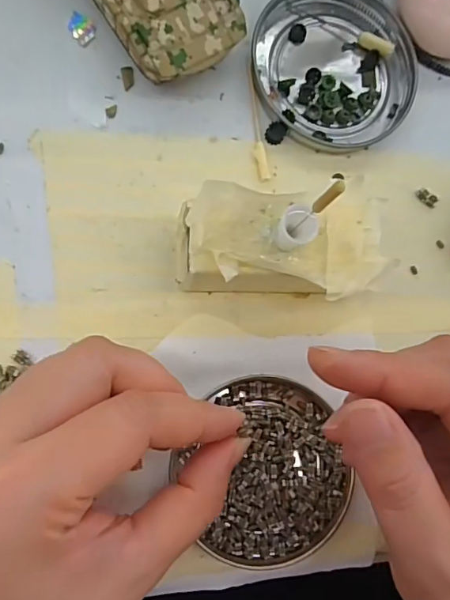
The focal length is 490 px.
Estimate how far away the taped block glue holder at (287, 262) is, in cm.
20.5
